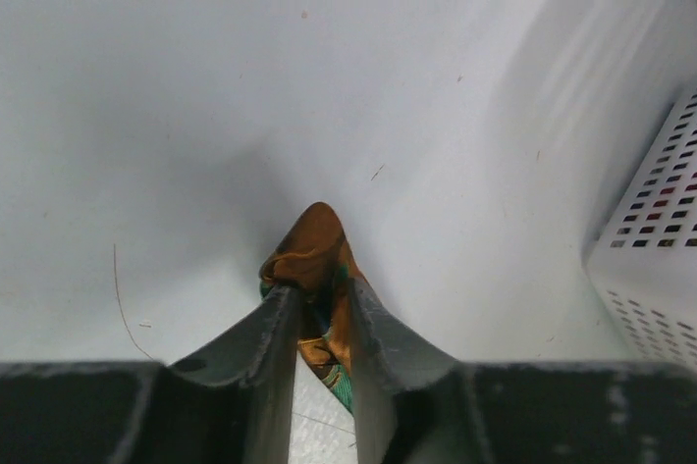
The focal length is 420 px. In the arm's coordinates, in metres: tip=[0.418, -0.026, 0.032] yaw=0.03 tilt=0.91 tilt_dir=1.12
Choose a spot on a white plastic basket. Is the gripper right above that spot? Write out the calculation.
White plastic basket: pixel (664, 264)
Where the gripper would land: (321, 286)
Offset right in the image ≈ 0.200 m
Offset up in the image ≈ -0.007 m (as if seen from straight overhead; perspective puts the point's pixel above the landing spot)
Image right, in the arm's axes = (cos(yaw), sin(yaw)) = (cos(0.03), sin(0.03)) = (1.000, 0.030)
Image up, in the arm's axes = (-sin(yaw), cos(yaw)) = (-0.030, 1.000)
Move = offset right × image right + offset up × image up = 0.200 × (1.000, 0.030) + (-0.007) × (-0.030, 1.000) = (0.200, -0.001) m
New position = tip + move = (0.418, -0.026) + (0.200, -0.001) = (0.618, -0.027) m
Distance to move = √(0.200² + (-0.001)²) = 0.200 m
Lined up (within 0.02 m)? 0.200 ≥ 0.02, so no
